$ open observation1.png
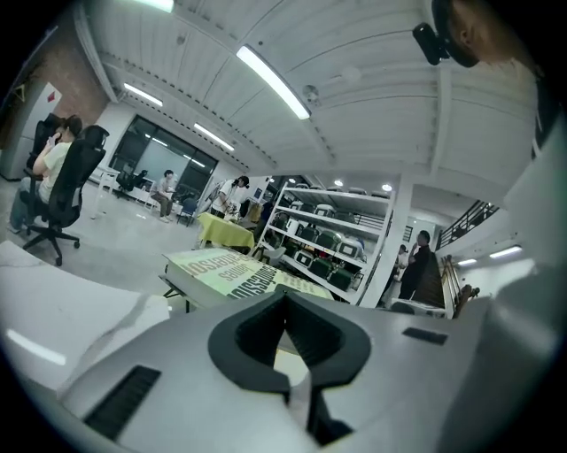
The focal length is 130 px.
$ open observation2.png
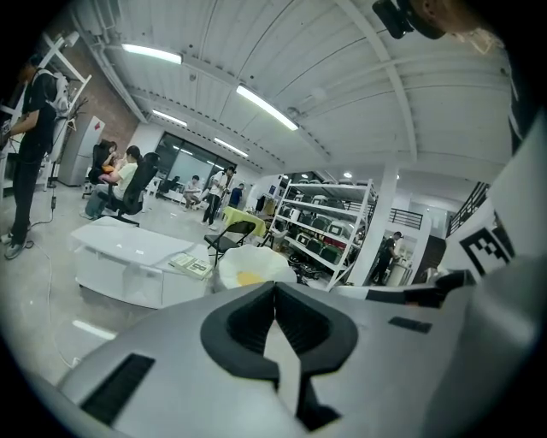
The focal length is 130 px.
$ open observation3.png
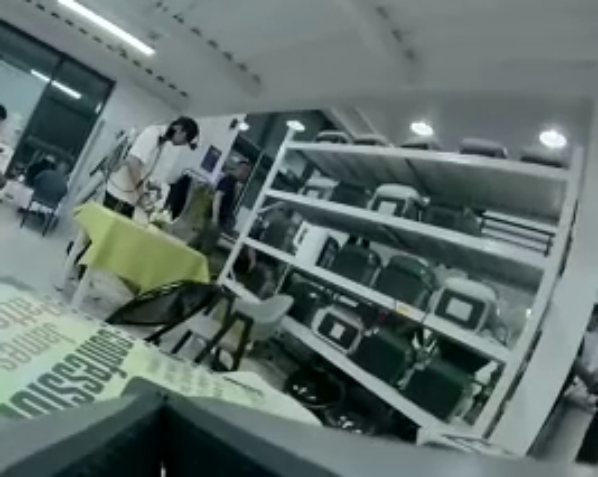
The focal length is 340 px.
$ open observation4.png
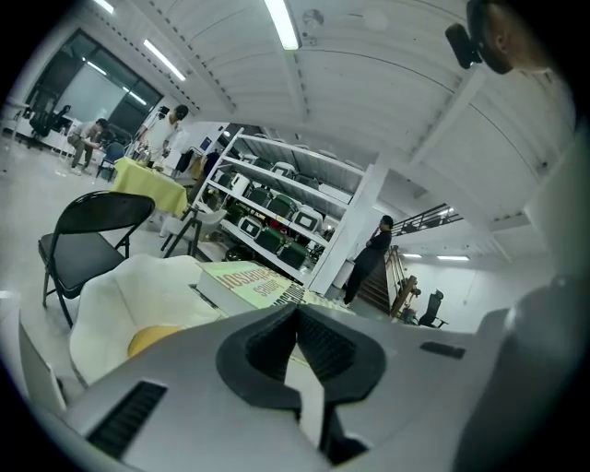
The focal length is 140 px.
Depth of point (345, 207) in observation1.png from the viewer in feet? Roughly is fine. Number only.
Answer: 8
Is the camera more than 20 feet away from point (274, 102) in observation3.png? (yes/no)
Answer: No.
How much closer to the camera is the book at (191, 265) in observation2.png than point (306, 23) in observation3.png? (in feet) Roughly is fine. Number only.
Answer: 7
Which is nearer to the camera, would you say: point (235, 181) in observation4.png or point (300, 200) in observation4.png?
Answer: point (235, 181) in observation4.png
